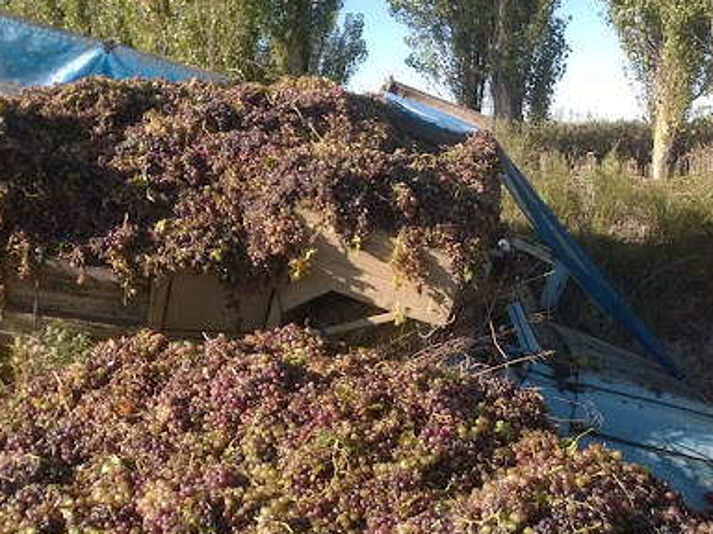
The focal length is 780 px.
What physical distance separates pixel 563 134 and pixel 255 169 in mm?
14825

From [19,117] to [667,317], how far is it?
21.0 ft

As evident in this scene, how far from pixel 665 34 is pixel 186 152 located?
9998mm

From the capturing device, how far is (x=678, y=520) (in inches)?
106

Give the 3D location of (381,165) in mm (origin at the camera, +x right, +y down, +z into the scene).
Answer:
(130, -537, 4185)

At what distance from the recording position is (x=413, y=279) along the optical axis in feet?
13.1

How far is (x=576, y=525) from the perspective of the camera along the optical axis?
8.27 feet

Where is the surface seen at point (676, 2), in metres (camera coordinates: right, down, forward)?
(4.69, -3.88, 11.85)

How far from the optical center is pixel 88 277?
13.0 feet

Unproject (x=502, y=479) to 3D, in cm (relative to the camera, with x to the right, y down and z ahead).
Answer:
(52, 77, 283)

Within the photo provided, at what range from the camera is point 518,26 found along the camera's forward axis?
48.5 feet

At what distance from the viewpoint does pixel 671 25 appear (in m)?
11.9

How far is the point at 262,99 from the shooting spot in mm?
5145

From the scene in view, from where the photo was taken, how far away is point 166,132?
455 cm

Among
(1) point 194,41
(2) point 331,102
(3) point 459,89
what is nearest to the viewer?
(2) point 331,102

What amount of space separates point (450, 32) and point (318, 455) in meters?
13.6

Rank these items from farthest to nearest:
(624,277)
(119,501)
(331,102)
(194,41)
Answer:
(194,41) > (624,277) > (331,102) > (119,501)

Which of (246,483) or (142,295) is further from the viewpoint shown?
(142,295)

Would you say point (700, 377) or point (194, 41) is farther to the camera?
point (194, 41)

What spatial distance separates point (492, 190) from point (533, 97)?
11.7 m

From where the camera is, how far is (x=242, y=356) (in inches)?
142

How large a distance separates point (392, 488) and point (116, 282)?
195cm

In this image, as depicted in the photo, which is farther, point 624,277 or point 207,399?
point 624,277
